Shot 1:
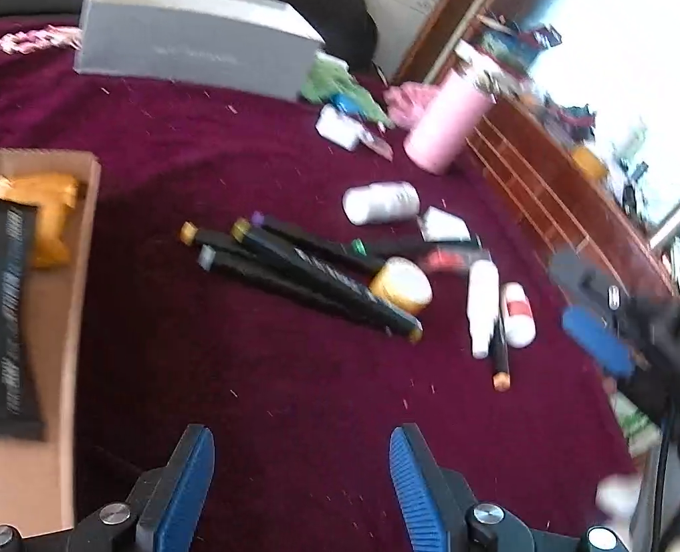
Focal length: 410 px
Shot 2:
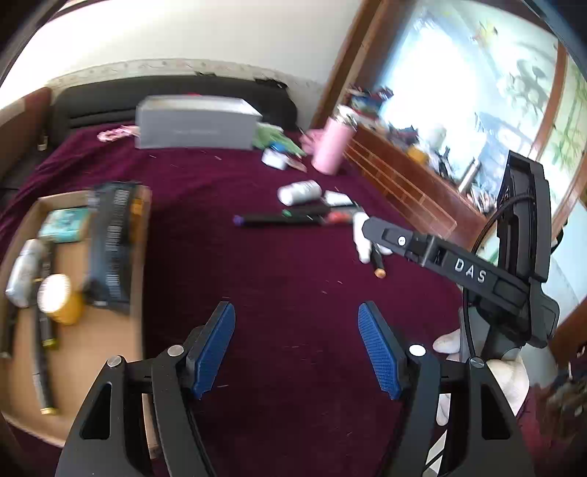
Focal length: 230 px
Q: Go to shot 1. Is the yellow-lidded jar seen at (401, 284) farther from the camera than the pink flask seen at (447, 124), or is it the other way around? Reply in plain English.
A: The pink flask is further.
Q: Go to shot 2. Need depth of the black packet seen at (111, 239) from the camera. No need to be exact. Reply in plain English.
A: I'd estimate 15 cm.
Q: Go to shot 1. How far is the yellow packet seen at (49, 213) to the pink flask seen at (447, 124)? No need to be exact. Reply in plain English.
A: They're about 47 cm apart.
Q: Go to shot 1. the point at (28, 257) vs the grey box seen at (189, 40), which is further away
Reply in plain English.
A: The more distant is the grey box seen at (189, 40).
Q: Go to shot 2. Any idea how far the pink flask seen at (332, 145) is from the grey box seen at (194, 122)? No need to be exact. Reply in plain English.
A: Roughly 33 cm.
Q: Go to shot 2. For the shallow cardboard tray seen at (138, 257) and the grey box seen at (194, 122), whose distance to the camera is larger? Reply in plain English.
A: The farther one is the grey box.
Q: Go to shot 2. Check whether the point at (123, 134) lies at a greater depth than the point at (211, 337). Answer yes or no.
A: yes
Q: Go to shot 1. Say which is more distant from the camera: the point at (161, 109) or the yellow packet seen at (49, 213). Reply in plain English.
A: the point at (161, 109)
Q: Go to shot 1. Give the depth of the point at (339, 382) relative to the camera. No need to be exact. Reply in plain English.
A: I'd say 25 cm.
